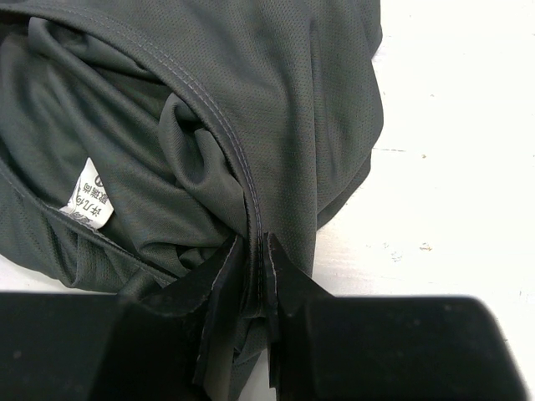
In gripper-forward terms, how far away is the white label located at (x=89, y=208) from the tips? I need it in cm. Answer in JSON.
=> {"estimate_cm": 1.3}
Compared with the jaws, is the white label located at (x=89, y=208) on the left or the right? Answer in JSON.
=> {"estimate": "left"}
